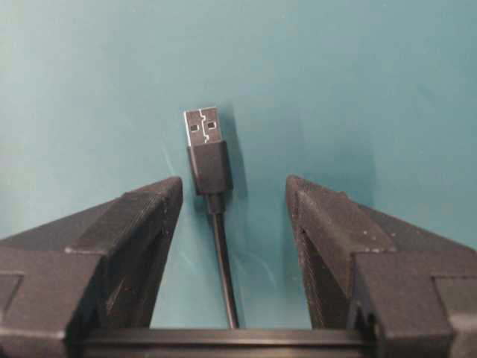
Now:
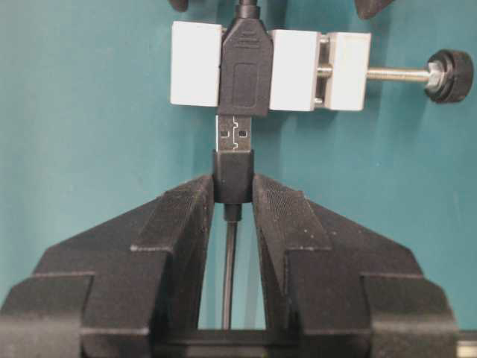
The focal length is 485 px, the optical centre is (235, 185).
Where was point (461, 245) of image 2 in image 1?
out of view
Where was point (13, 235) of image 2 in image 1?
out of view
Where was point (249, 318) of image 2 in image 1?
out of view
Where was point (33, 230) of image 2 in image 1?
out of view
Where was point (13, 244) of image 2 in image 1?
out of view
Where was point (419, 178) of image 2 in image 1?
out of view
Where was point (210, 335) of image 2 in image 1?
on the gripper
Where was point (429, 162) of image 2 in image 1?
out of view
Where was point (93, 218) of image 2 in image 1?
out of view
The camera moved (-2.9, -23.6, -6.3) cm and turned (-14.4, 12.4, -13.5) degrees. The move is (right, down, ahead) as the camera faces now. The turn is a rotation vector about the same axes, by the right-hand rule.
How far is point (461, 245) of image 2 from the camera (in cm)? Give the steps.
Same point in image 1: out of view, so can't triangulate
Depth by eye ≈ 22.7 cm
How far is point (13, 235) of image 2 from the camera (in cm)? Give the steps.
Same point in image 1: out of view, so can't triangulate
Depth by eye ≈ 18.9 cm
